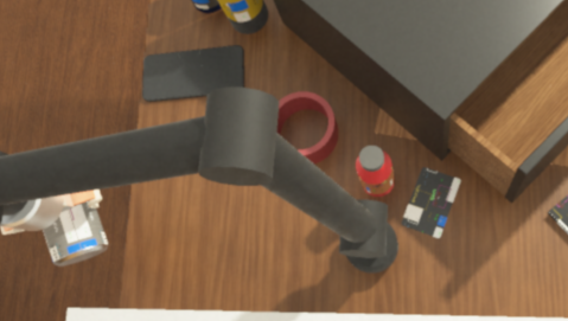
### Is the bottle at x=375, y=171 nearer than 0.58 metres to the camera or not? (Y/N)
N

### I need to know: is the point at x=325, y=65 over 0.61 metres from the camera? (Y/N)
Y

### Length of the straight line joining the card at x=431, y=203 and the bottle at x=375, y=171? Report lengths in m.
approx 0.122 metres

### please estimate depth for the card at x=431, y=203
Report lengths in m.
0.934 metres, roughly.

